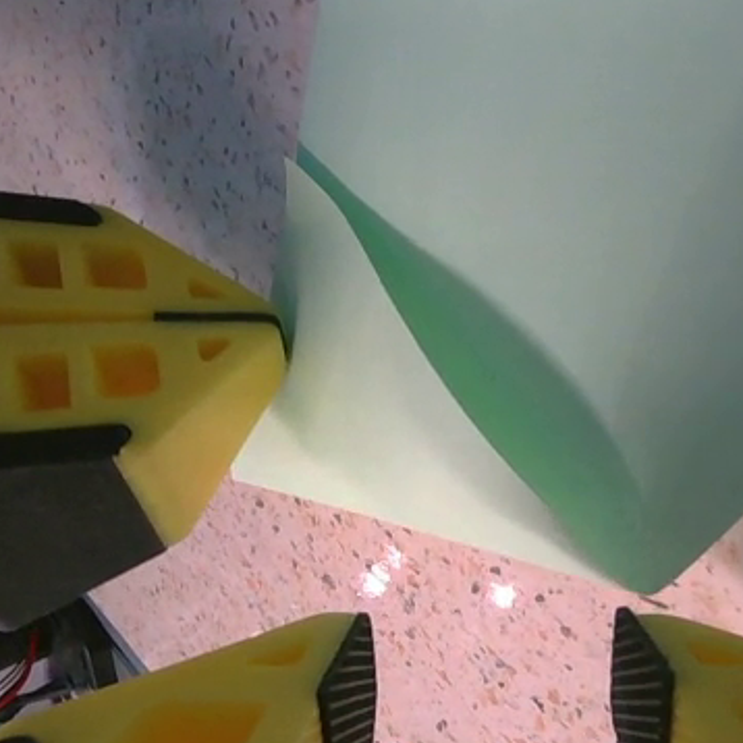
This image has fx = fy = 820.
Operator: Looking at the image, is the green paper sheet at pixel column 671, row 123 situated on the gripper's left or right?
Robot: Right
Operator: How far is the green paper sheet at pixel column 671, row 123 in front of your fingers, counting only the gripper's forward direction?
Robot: About 26 millimeters
